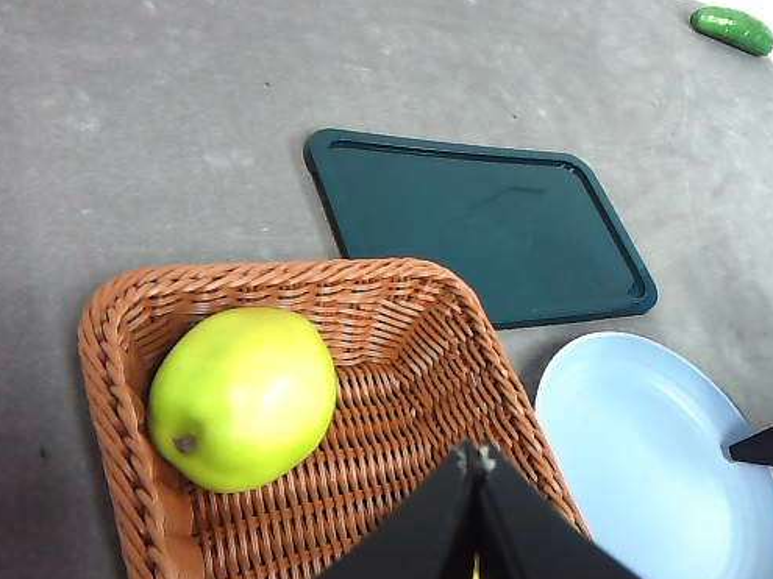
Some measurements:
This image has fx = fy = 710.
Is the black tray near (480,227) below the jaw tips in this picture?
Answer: no
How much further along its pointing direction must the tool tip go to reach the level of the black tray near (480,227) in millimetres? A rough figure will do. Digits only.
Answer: 402
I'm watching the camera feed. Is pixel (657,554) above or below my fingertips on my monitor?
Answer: below
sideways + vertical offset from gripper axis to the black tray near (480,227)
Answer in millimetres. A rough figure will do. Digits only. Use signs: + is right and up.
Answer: +3, -47
